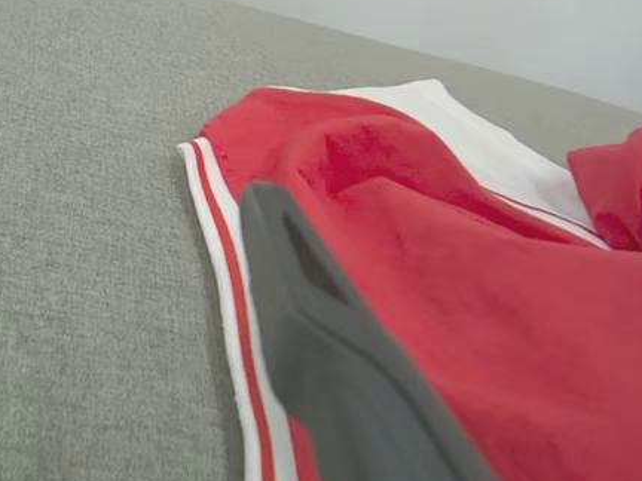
1. For this image, determine the depth of the point at (397, 220). Give it in metres. No need to be exact.
0.25 m.
2. The point at (46, 217) is how far from the camera in metres? No need to be exact.
0.20 m.
3. Estimate the extra distance from the camera to the point at (473, 164) compared with the point at (70, 457). Give it in metres. No need to be exact.
0.17 m.
4. how much further is the point at (549, 162) than the point at (213, 422) from the cam
Give it in metres. No need to be exact.
0.17 m.
5. Estimate depth: the point at (406, 457). Give it in metres. No need to be exact.
0.07 m.
